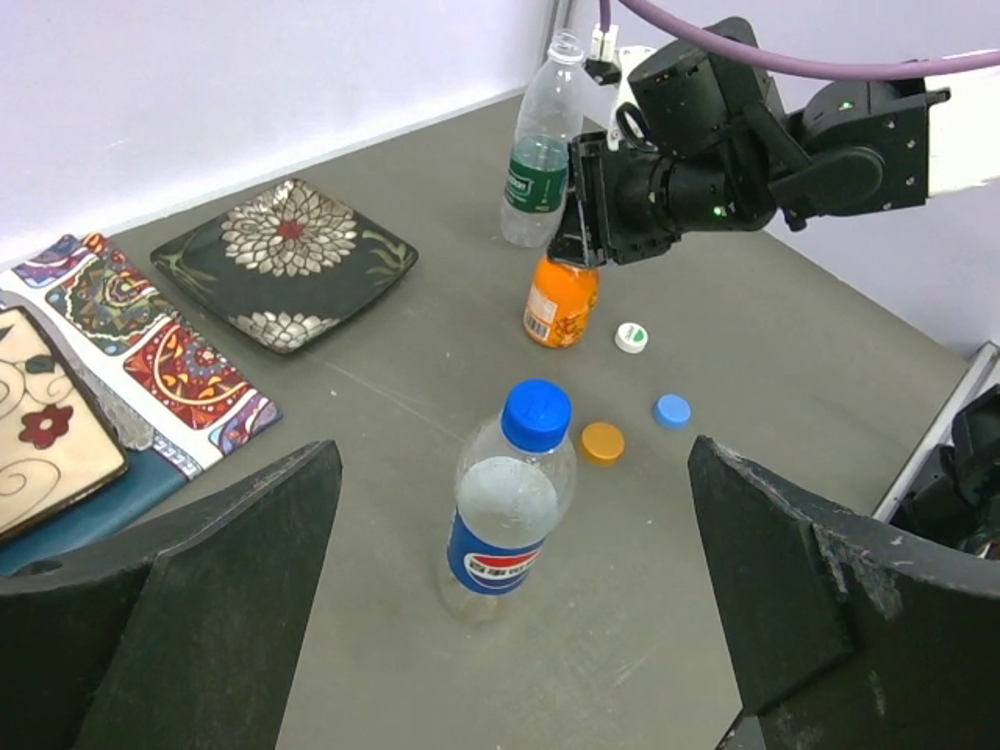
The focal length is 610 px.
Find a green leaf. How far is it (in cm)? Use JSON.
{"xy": [39, 363], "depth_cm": 49.3}
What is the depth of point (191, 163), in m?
0.666
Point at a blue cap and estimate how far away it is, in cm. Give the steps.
Pixel: (536, 414)
Endpoints: (525, 451), (548, 381)
Span in pixels = sqrt((548 - 525)^2 + (451 - 381)^2) = 74 px
True span: about 3.3 cm
Distance = focal length * true span / span in pixels = 610 * 3.3 / 74 = 27.2 cm
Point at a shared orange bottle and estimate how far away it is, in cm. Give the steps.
Pixel: (560, 305)
Endpoints: (530, 296), (590, 313)
Span in pixels = sqrt((590 - 530)^2 + (313 - 296)^2) = 62 px
True span: about 5.9 cm
Distance = focal length * true span / span in pixels = 610 * 5.9 / 62 = 58.0 cm
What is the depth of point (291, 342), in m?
0.546
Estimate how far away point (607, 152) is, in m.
0.440
